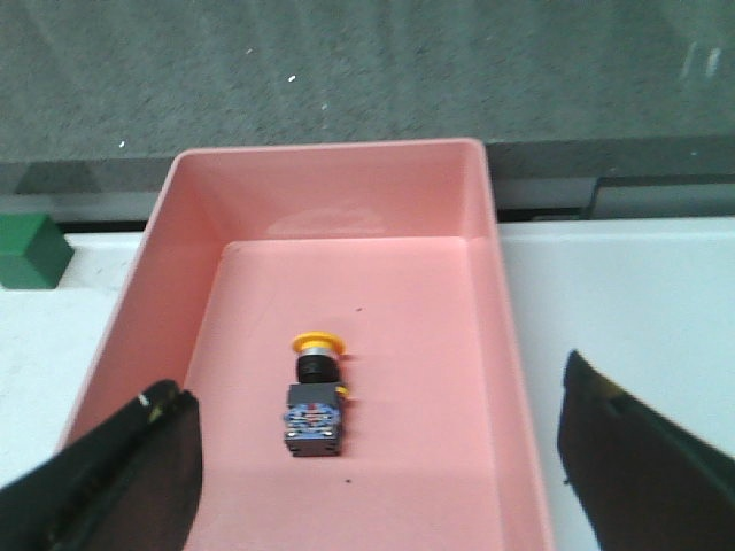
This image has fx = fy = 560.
### Please report the distance between the lens and point 575,421.
A) 1.1 inches B) 8.2 inches C) 4.2 inches D) 2.2 inches
C) 4.2 inches

### Tell which is farther away: point 355,156 or point 508,206.
A) point 355,156 B) point 508,206
B) point 508,206

### depth of point 531,209
A) 20.0 inches B) 43.6 inches
A) 20.0 inches

### Find the real distance, not the image one, between point 575,421 and point 531,209.
A) 31.3 inches B) 16.7 inches C) 8.9 inches
B) 16.7 inches

### Tell me how far into the scene point 350,130 sits, measured from the camera.
A) 32.1 inches B) 10.4 inches C) 18.3 inches
C) 18.3 inches

### For the log: distance between point 350,130 and point 120,394?
A) 10.3 inches B) 5.1 inches C) 20.9 inches
A) 10.3 inches

